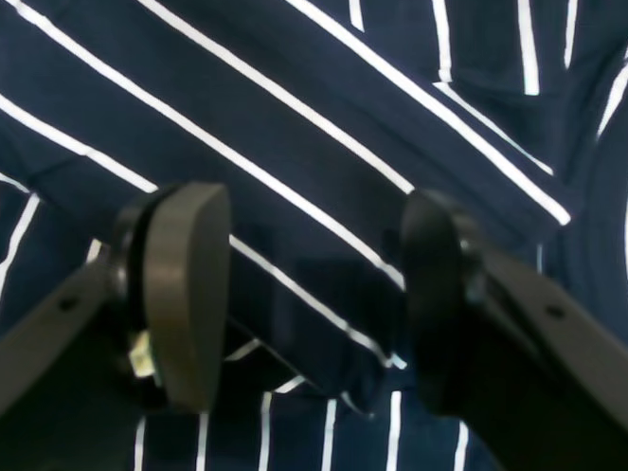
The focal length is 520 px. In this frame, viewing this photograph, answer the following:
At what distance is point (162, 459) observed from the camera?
0.20 m

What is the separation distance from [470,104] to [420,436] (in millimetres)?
128

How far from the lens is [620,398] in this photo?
0.198 feet

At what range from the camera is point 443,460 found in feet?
0.67

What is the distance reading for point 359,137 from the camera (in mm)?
176

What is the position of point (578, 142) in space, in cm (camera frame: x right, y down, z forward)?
(9.2, -3.2, 18.3)

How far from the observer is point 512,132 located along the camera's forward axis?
0.590ft

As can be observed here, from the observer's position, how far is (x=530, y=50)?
17.7 centimetres

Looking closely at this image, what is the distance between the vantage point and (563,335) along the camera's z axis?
2.84 inches

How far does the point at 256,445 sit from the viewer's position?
0.676ft

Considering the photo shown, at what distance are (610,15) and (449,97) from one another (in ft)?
0.19

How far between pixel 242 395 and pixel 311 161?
9.5 cm

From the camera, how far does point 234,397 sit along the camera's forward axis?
0.20 meters

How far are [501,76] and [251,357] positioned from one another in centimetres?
13.3

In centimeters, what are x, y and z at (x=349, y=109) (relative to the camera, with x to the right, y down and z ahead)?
(1.2, -4.1, 17.6)

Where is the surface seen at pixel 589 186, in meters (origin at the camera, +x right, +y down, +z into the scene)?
(0.098, -0.017, 0.187)
